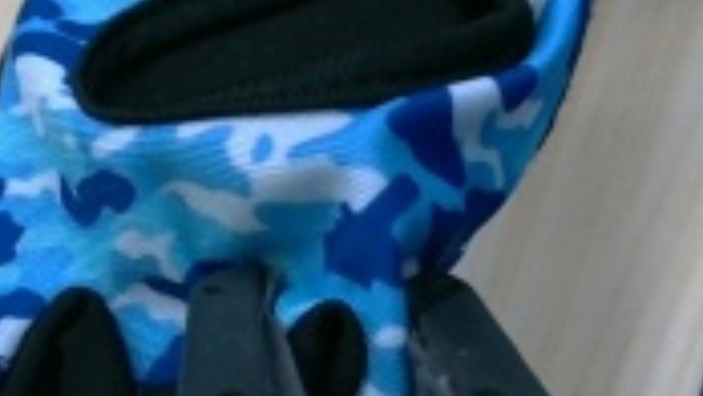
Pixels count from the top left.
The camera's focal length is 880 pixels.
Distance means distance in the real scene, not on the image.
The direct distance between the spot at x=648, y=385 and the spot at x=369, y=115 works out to 3 inches.
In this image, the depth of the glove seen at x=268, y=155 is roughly 3 inches.
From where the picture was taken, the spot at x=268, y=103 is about 4 inches away.
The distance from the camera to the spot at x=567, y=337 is 6 inches.
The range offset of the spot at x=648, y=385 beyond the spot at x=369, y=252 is 2 inches.
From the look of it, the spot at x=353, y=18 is 4 inches from the camera.
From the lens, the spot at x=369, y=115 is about 3 inches away.
